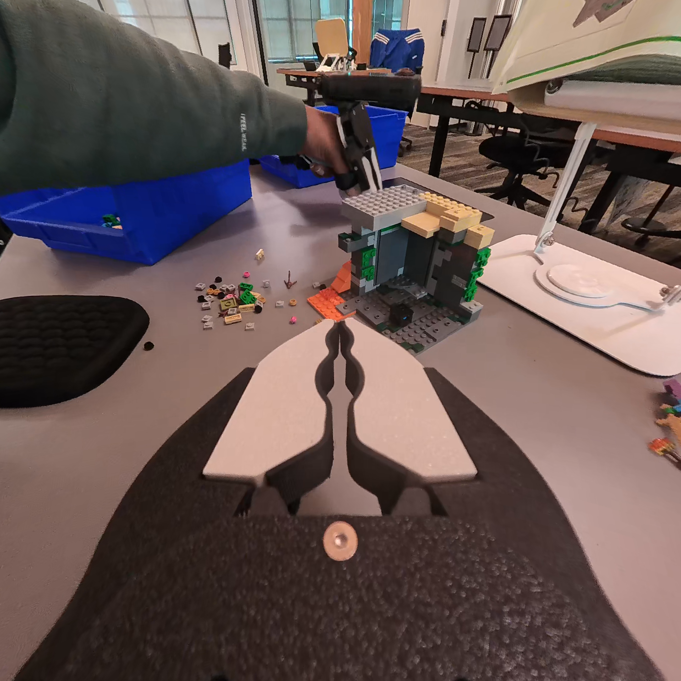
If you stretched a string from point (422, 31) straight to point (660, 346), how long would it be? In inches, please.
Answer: Approximately 234.8in.
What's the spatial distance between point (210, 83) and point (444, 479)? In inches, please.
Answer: Somewhere around 15.8in.
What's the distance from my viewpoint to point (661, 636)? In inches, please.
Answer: The depth is 5.2in.
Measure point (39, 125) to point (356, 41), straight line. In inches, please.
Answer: Close to 192.7in.
